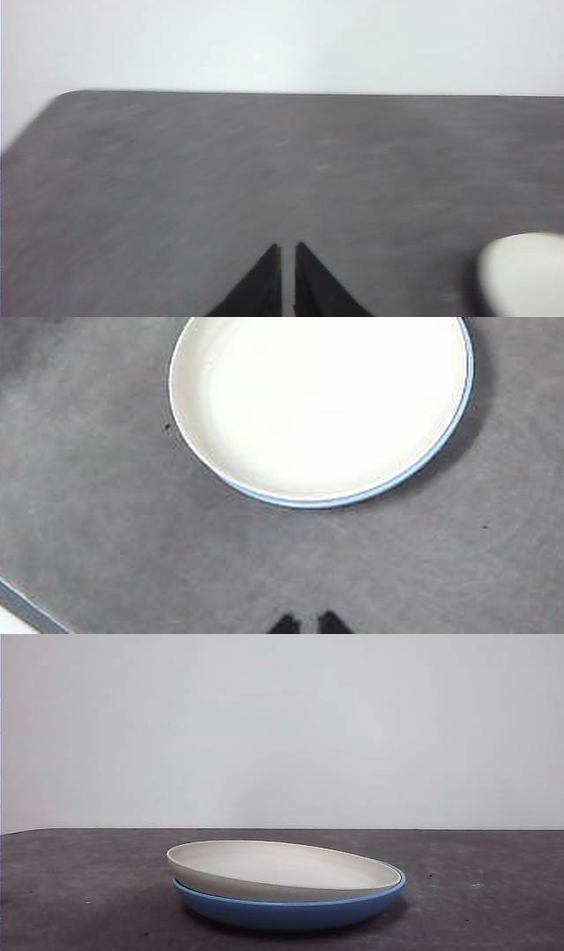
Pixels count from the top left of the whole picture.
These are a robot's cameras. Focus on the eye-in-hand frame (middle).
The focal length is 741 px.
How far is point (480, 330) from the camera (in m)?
0.514
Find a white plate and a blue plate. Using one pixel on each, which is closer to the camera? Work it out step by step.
White plate: pixel (323, 370), depth: about 51.9 cm
Blue plate: pixel (459, 403), depth: about 46.7 cm
Compare the depths: 46.7 < 51.9
Closer to the camera: blue plate
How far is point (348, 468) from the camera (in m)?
0.478
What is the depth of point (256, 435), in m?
0.506
